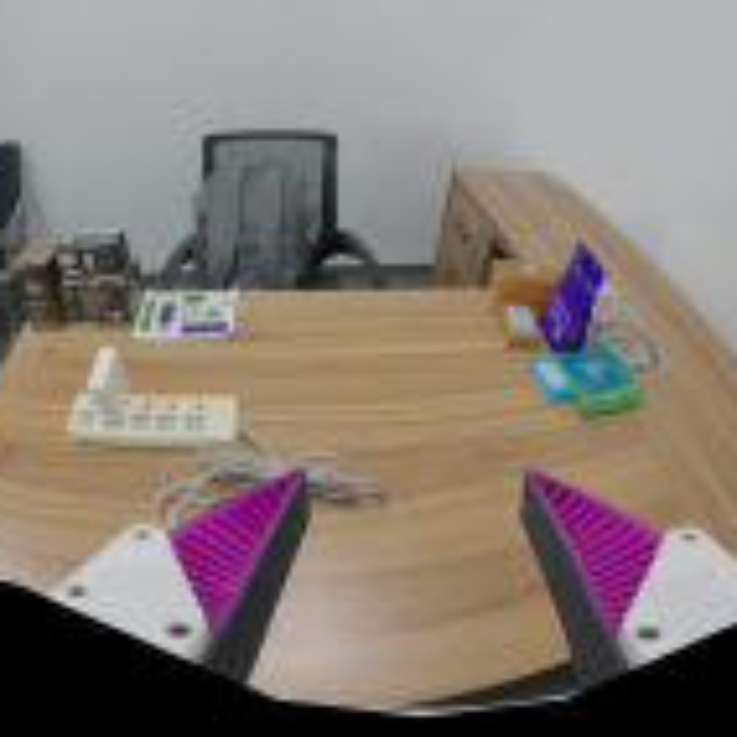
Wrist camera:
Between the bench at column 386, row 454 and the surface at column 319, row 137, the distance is 3.3 feet.
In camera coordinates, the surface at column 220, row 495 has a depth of 1.8 feet.
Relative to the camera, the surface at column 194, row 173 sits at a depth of 5.4 feet.
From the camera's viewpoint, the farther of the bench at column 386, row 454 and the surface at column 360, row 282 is the surface at column 360, row 282.
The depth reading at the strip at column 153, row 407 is 1.9 feet.
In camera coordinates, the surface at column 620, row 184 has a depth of 4.1 feet.
